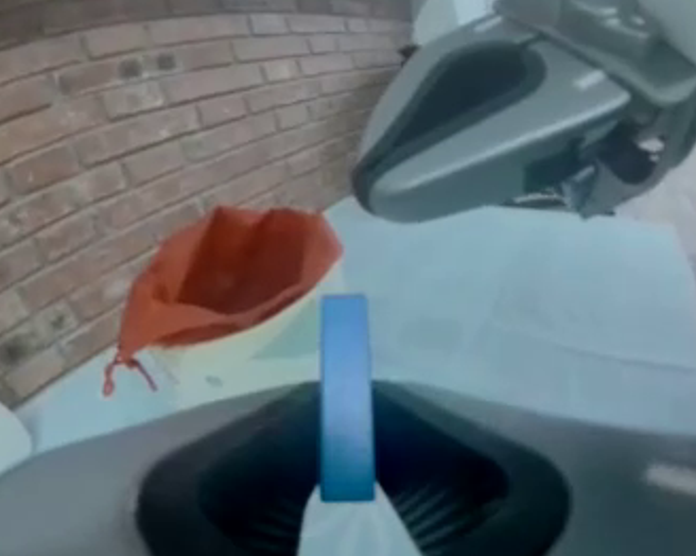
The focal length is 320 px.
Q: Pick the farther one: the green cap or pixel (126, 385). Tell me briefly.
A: I can't find the green cap in this picture.
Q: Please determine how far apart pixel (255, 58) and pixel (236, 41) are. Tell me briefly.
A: A string stretched from pixel (255, 58) to pixel (236, 41) would measure 0.060m.
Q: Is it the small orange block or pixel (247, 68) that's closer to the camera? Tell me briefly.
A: I don't see any small orange block in this image.
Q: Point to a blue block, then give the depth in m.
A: (346, 400), 0.105m
